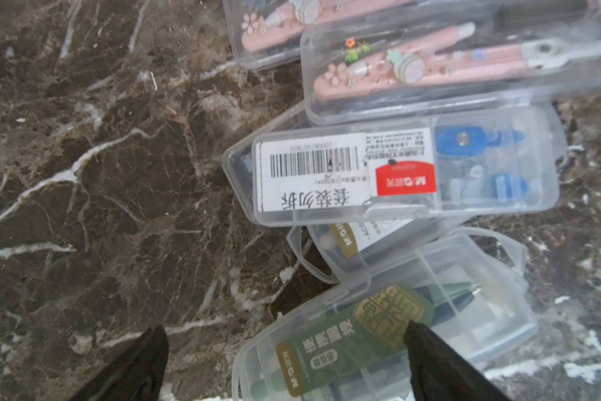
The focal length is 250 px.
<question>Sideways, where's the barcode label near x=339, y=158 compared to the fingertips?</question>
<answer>right by 0.9 inches</answer>
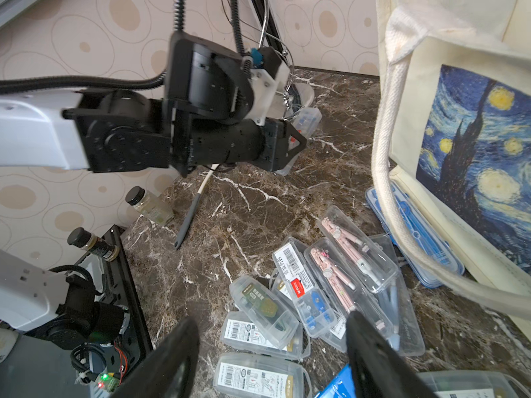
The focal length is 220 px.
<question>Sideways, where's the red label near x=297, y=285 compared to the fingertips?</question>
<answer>right by 1.4 inches</answer>
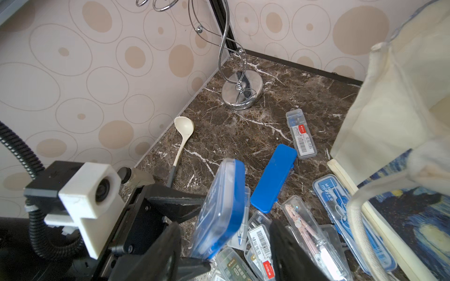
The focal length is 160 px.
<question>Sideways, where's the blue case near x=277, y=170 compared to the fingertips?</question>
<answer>right by 4.9 inches</answer>
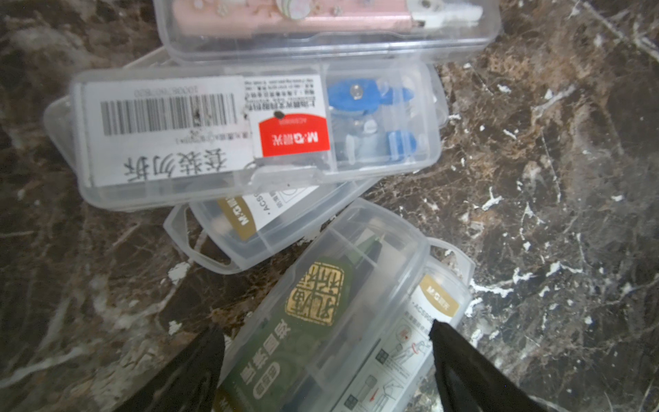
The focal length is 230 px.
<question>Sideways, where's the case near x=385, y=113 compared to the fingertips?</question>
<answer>right by 0.9 inches</answer>
